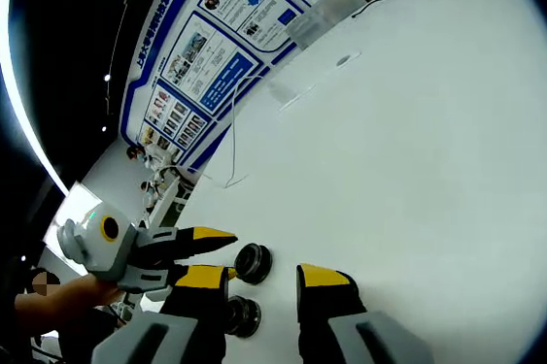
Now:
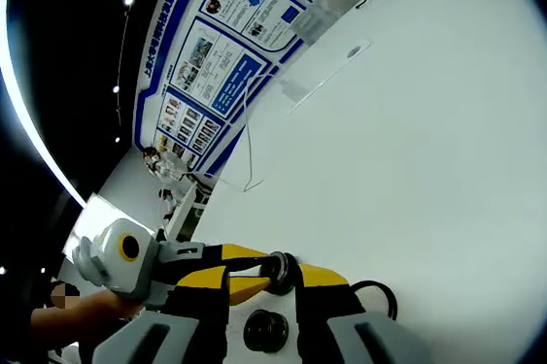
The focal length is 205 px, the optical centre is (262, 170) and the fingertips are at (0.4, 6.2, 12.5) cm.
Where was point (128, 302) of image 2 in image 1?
[105, 284]
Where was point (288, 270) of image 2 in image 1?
[261, 261]
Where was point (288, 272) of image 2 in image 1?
[261, 262]
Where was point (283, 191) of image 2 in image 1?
[263, 189]
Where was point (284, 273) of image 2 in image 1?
[257, 264]
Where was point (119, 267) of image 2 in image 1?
[99, 247]
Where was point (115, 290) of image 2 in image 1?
[93, 270]
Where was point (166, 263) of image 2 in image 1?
[142, 247]
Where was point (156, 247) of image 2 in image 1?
[135, 233]
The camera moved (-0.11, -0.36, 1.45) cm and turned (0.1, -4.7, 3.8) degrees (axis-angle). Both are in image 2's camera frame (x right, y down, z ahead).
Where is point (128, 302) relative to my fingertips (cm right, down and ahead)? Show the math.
Same point in image 1: (105, 284)
Lens distortion: too large to triangulate
Estimated depth ≈ 15.5 cm
Right of the camera ≈ -14.8 cm
Down from the camera ≈ 14.6 cm
From the fingertips = (right, down, depth) - fingertips = (-14.8, 14.6, 15.5) - (0.4, 6.2, 12.5) = (-15.2, 8.4, 3.0) cm
Would closing now pinch that exact spot? no
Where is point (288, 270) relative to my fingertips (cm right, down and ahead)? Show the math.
Same point in image 1: (261, 261)
Lens distortion: too large to triangulate
Estimated depth ≈ 16.7 cm
Right of the camera ≈ 2.3 cm
Down from the camera ≈ 8.9 cm
From the fingertips = (right, down, depth) - fingertips = (2.3, 8.9, 16.7) - (0.4, 6.2, 12.5) = (1.9, 2.7, 4.2) cm
Would closing now pinch that exact spot? no
